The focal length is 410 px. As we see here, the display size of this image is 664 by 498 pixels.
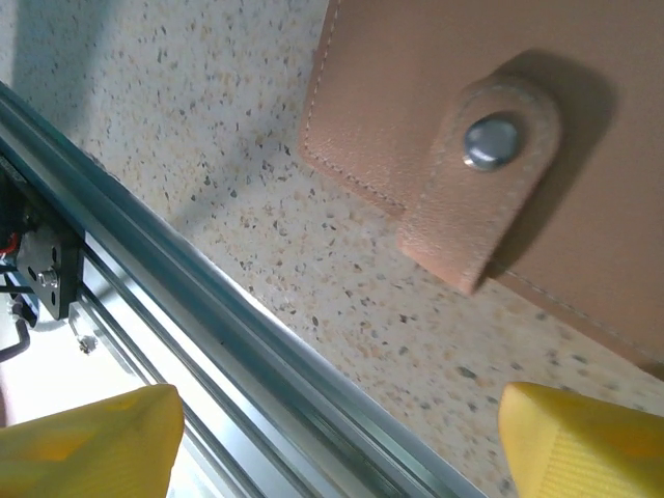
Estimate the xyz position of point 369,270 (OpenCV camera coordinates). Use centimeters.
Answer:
(1.1, 0.5, 12.6)

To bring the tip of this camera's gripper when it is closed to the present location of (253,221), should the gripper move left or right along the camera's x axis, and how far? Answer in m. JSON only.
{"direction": "left", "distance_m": 0.032}

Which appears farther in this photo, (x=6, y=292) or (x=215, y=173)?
(x=6, y=292)

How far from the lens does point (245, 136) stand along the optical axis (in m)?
0.148

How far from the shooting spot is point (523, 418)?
0.082m

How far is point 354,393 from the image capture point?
14.0cm

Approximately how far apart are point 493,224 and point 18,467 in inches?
3.56

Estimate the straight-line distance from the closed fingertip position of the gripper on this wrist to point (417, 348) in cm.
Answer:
3.7

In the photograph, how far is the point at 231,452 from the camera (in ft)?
0.627

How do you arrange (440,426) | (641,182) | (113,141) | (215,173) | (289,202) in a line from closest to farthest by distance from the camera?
(641,182) < (440,426) < (289,202) < (215,173) < (113,141)

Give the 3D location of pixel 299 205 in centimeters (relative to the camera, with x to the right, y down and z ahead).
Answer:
(-1.2, -1.6, 13.8)

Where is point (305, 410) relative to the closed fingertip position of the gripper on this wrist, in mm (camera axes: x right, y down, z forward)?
(-12, 26, 63)

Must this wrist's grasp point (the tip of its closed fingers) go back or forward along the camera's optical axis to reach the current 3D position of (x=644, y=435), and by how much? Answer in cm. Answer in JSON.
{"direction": "back", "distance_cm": 2.5}

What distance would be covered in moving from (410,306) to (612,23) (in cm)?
7.9

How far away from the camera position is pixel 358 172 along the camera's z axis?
0.365ft

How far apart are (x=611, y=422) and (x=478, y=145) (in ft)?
0.180

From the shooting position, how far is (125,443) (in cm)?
7.0

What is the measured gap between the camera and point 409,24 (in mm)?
91

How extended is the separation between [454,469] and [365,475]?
3.7cm

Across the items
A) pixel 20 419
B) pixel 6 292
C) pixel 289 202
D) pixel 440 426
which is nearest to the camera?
pixel 440 426

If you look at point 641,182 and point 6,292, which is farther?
point 6,292

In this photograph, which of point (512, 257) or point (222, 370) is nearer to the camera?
point (512, 257)

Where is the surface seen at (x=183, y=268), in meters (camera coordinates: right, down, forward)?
(-0.071, 0.007, 0.191)

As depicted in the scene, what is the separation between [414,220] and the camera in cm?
9.4

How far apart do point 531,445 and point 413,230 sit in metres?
0.050

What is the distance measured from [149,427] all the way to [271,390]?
9.0 cm

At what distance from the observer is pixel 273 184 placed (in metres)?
0.144
